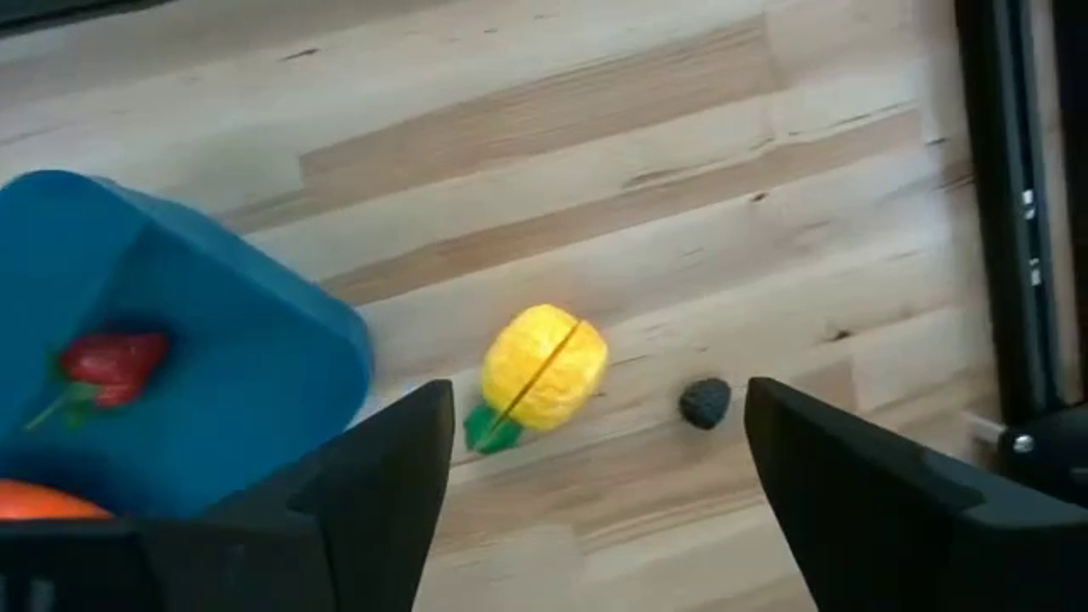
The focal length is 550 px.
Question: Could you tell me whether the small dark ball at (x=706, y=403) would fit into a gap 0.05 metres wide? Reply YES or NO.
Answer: YES

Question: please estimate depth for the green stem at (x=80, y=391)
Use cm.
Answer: around 21.1 centimetres

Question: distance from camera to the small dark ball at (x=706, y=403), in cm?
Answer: around 26.9 centimetres

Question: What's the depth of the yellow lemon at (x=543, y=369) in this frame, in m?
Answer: around 0.226 metres

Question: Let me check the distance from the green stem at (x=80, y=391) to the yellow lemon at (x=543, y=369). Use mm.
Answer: around 179 millimetres

